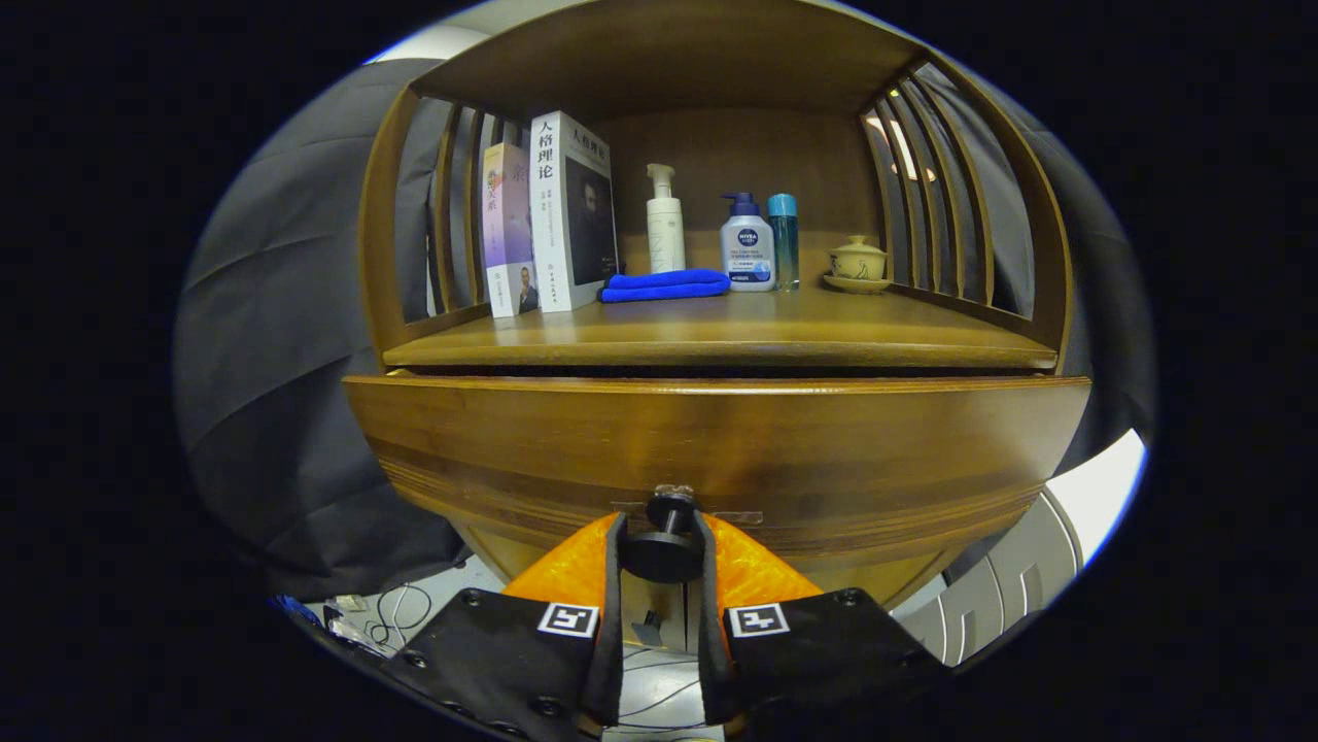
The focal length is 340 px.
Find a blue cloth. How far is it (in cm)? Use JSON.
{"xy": [680, 284], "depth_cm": 33.5}
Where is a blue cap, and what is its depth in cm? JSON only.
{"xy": [779, 202], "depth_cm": 32.9}
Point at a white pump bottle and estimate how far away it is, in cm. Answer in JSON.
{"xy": [661, 207], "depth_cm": 35.5}
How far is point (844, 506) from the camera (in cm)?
14.4
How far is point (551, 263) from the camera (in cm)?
29.7
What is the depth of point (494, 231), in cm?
28.6
